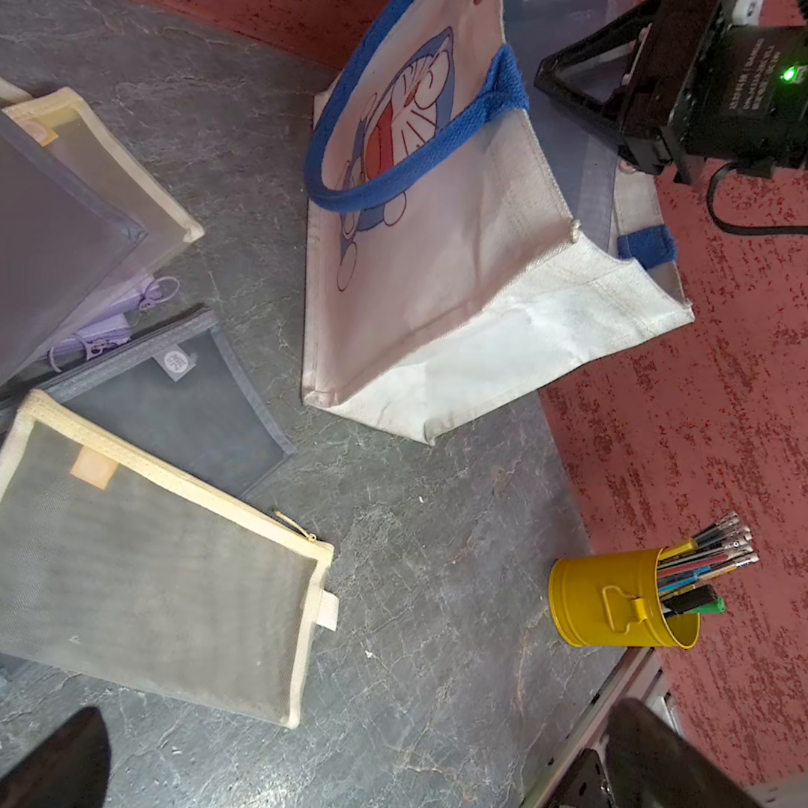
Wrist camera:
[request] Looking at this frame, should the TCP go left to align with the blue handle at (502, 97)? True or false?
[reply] false
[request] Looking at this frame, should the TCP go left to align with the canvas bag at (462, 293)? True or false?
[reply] false
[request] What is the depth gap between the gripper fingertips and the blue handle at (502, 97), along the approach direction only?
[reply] 9.6 inches
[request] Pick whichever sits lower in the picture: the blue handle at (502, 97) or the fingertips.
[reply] the fingertips
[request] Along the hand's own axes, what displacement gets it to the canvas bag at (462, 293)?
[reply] right by 2.5 inches, then up by 1.0 inches, then forward by 9.8 inches
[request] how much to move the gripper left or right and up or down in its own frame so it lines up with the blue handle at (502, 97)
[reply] right by 2.9 inches, then up by 4.7 inches
